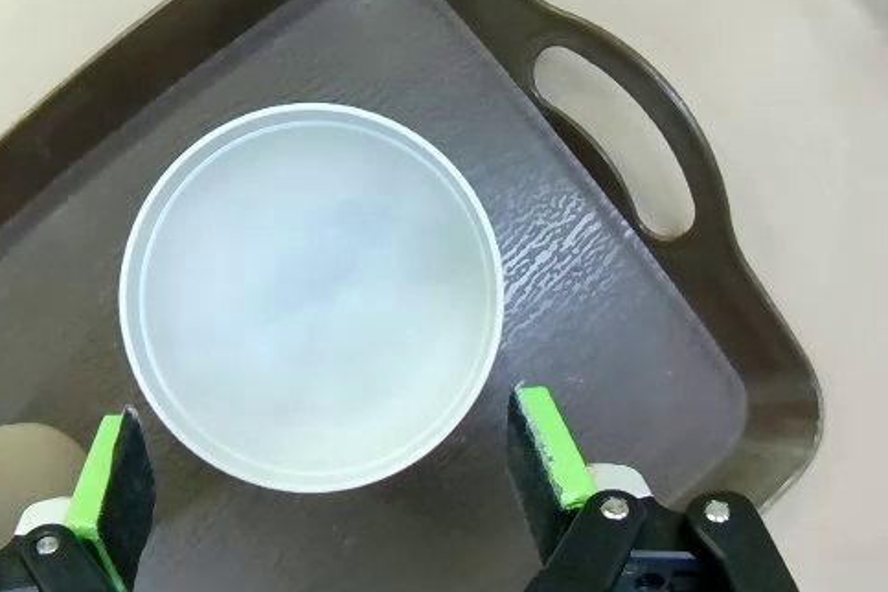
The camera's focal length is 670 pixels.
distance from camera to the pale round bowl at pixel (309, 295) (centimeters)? 23.4 centimeters
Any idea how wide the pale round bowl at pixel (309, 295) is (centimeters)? 11.5 centimeters
